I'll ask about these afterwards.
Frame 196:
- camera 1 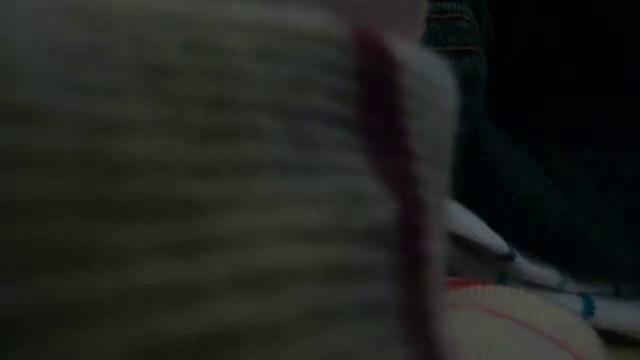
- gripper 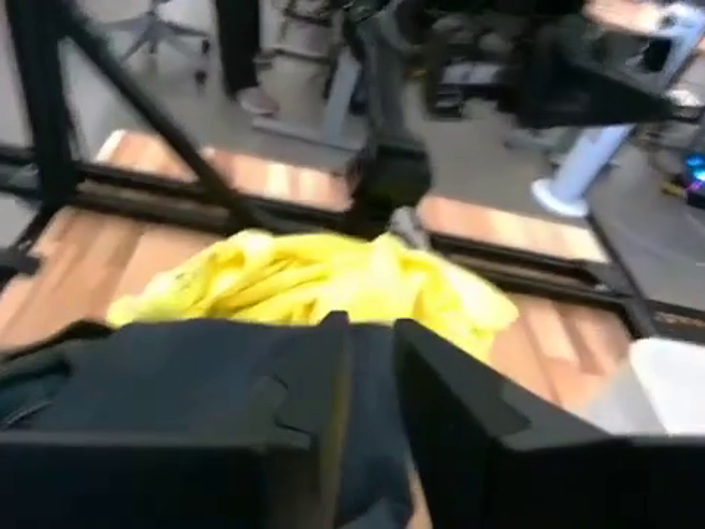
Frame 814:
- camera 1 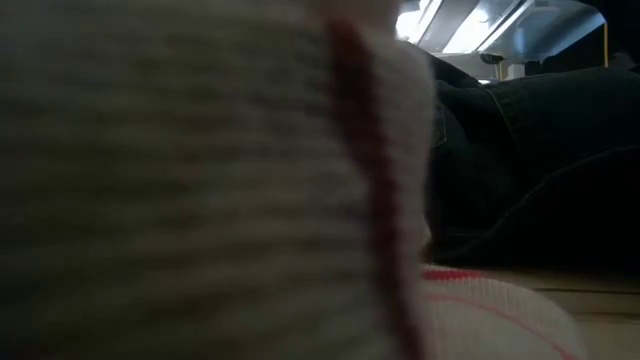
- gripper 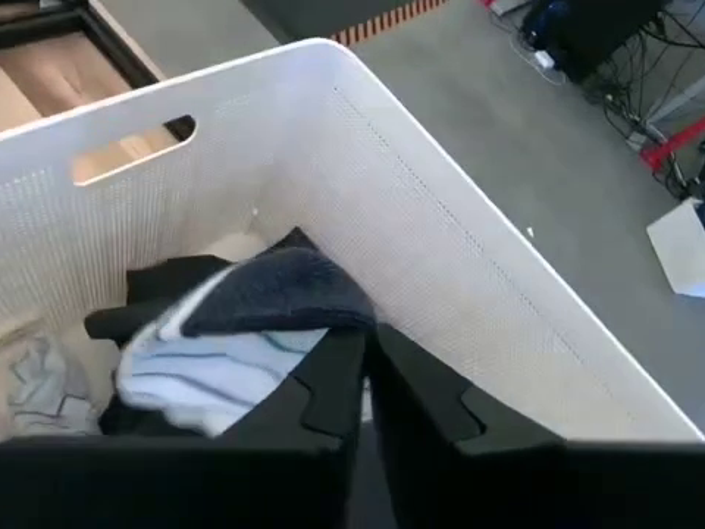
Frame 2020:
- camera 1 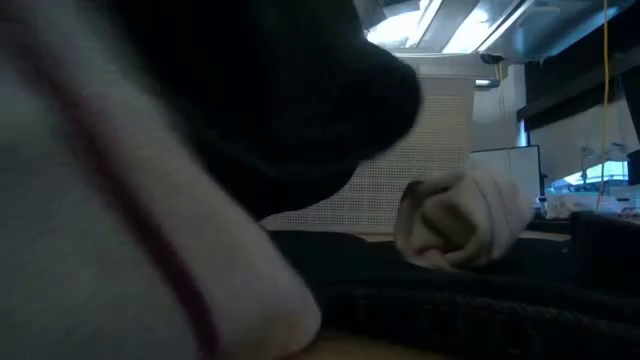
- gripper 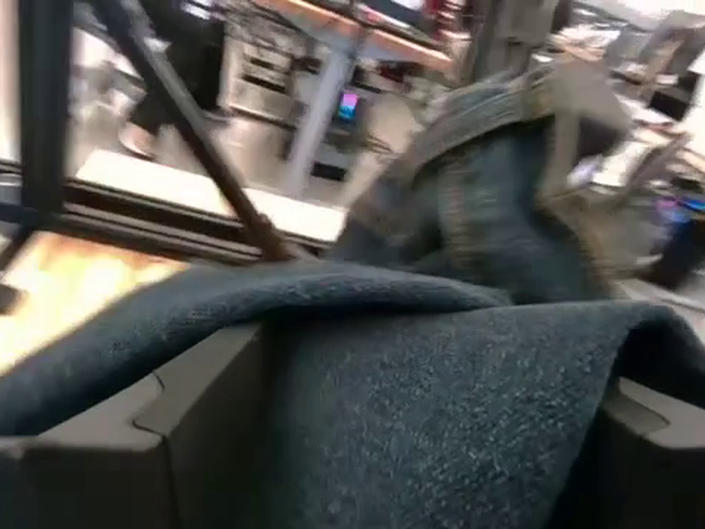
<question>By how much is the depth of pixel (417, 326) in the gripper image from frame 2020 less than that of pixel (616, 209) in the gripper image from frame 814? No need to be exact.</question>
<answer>93 inches.</answer>
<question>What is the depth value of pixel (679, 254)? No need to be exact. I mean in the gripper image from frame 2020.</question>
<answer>About 116 inches.</answer>
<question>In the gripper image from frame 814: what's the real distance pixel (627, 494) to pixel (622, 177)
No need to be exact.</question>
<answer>About 118 inches.</answer>
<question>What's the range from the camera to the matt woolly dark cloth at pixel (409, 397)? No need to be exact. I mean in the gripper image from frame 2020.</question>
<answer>About 3 inches.</answer>
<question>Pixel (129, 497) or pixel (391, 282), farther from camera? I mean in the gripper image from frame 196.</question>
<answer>Pixel (391, 282).</answer>
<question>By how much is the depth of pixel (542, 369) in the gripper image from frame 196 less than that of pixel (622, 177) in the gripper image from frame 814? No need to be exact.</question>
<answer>82 inches.</answer>
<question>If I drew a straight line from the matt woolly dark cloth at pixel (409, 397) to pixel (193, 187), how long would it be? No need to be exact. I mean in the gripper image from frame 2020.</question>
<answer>About 22 inches.</answer>
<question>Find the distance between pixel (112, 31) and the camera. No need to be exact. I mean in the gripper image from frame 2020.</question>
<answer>About 14 inches.</answer>
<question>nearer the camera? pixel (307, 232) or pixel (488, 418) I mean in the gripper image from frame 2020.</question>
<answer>Pixel (488, 418).</answer>
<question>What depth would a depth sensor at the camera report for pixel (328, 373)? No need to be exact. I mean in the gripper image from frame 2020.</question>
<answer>About 4 inches.</answer>
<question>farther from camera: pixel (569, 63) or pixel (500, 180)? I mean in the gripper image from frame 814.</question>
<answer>Pixel (569, 63).</answer>
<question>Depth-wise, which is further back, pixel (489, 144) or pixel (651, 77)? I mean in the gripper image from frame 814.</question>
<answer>Pixel (651, 77).</answer>
